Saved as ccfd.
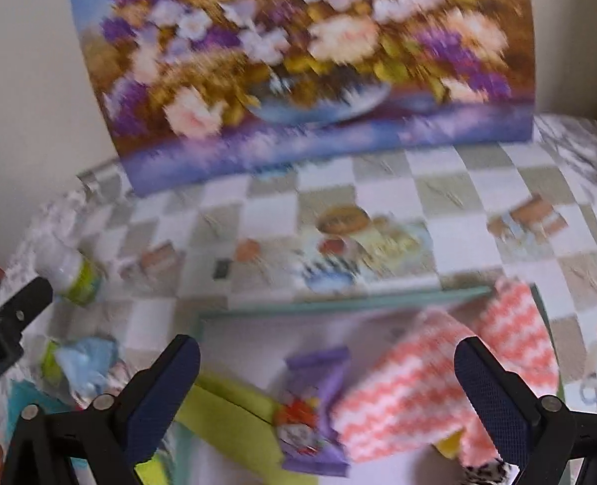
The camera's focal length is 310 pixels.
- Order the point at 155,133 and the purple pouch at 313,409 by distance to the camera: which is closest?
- The purple pouch at 313,409
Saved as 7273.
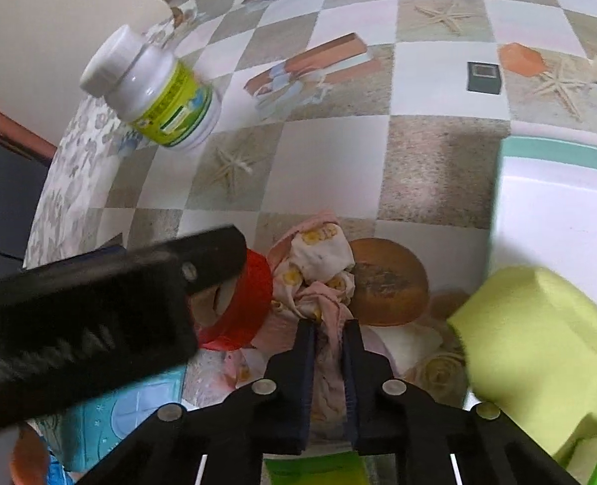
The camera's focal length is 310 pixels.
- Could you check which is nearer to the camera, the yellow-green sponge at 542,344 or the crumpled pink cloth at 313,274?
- The yellow-green sponge
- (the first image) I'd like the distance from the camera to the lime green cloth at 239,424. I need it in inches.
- 7.8 inches
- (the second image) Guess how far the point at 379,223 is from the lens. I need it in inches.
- 5.5 inches
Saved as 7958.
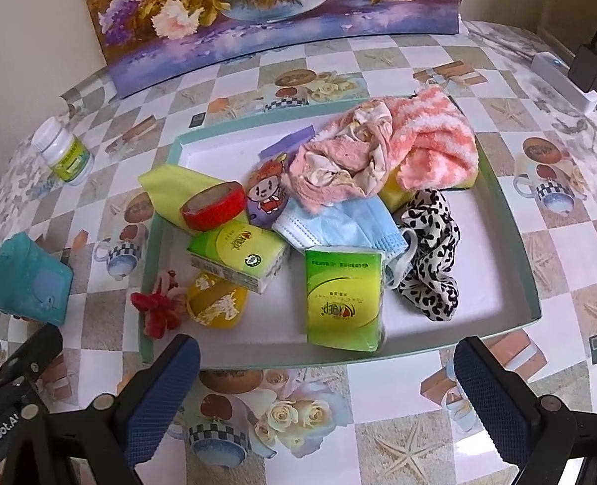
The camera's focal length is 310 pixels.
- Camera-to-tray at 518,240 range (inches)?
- 7.3 inches
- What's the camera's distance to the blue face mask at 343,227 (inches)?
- 7.8 inches
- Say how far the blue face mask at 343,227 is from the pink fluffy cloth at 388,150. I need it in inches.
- 2.3 inches
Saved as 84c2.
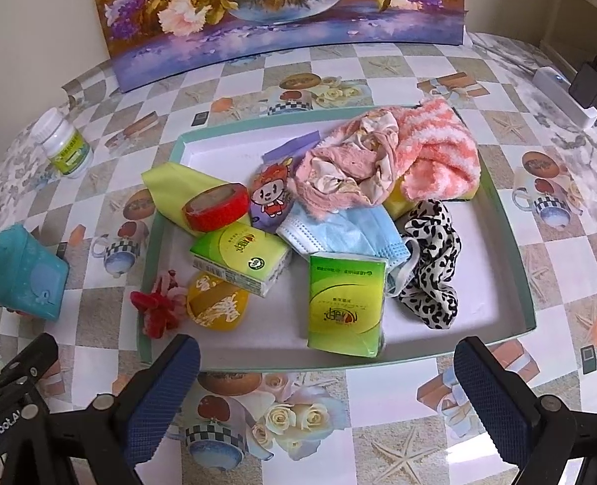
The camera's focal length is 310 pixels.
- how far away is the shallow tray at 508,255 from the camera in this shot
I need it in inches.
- 7.9 inches
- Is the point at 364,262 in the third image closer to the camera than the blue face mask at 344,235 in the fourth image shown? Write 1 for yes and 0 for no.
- 1
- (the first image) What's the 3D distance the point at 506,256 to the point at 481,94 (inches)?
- 7.9 inches
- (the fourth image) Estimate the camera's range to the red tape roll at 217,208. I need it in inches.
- 8.8 inches
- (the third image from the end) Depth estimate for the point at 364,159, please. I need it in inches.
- 6.0 inches
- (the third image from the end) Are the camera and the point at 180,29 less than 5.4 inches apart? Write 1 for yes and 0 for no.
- 0
